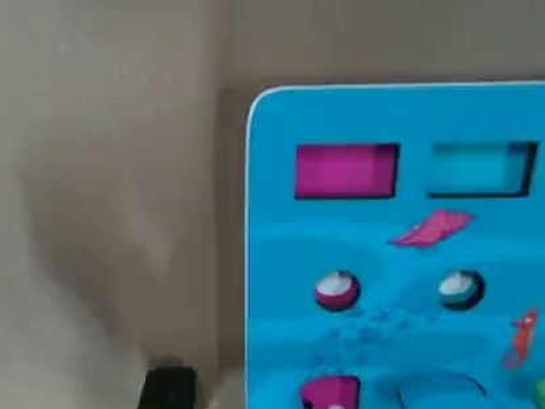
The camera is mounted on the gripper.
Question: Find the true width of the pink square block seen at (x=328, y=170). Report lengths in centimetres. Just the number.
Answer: 1.4

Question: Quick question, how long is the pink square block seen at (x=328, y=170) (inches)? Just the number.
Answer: 1.0

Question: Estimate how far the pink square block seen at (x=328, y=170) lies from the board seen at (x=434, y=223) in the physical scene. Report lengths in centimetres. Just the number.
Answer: 3.1

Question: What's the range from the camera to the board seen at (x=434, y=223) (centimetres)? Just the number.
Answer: 13.2

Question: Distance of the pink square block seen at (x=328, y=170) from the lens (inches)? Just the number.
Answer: 5.1

